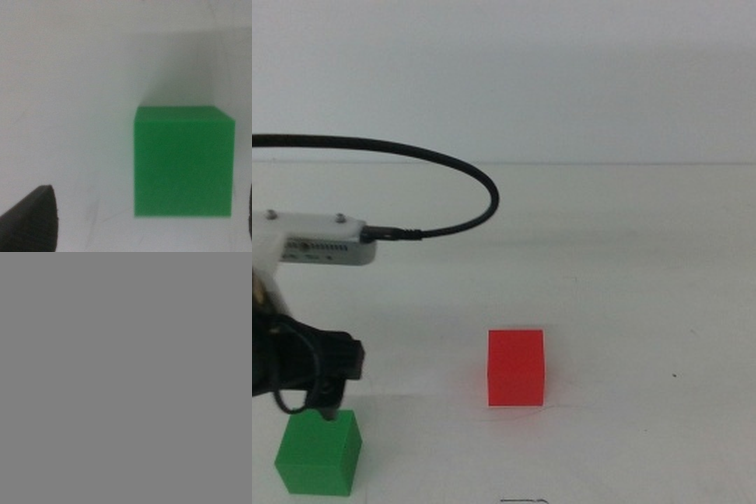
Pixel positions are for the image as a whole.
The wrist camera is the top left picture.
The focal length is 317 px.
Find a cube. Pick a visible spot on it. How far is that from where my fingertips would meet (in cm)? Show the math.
Where the fingertips would meet: pixel (155, 208), depth ~ 11.9 cm
Cube: pixel (182, 161), depth ~ 15.4 cm
Forward = object depth - fingertip depth = 15.4 - 11.9 = 3.5 cm
Right of the fingertips ~ 1.4 cm
Down from the fingertips ~ -1.4 cm
Distance = sqrt(forward**2 + right**2 + down**2) = sqrt(3.5**2 + 1.4**2 + (-1.4)**2) = 4.0 cm
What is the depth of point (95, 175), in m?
0.206
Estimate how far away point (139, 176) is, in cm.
15.6
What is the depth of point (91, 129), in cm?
20.1
